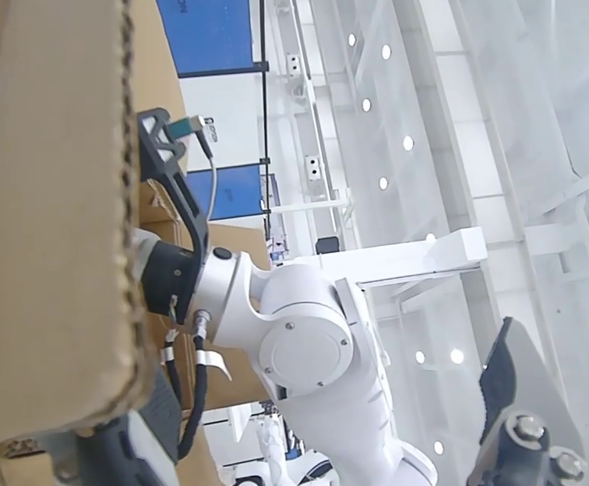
Query: What distance is the spot at pixel 568,8 from the camera at?
Result: 14.6 ft
Query: Do you think the spot at pixel 515,36 or the spot at pixel 245,33 is closer to the camera?
Result: the spot at pixel 245,33
Query: I need to know if the spot at pixel 164,67 is closer than 2 ft to the camera.
Result: yes
Query: What's the range from the camera to the spot at pixel 238,128?
Result: 12.1 ft
